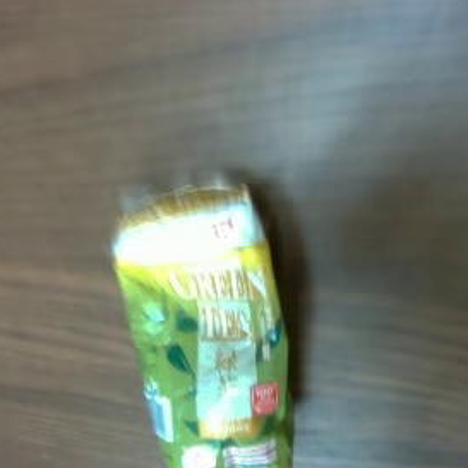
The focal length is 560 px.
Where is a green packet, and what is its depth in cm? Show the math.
Position in the image: (191, 247)
Edges: (138, 352), (282, 322)
Span in pixels = sqrt((282 - 138)**2 + (352 - 322)**2) = 147 px
Physical span ~ 6.1 cm
Distance from the camera = focal length * physical span / span in pixels = 560 * 6.1 / 147 = 23.2 cm
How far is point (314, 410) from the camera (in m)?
0.268
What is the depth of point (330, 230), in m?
0.241
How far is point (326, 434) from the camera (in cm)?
26.9
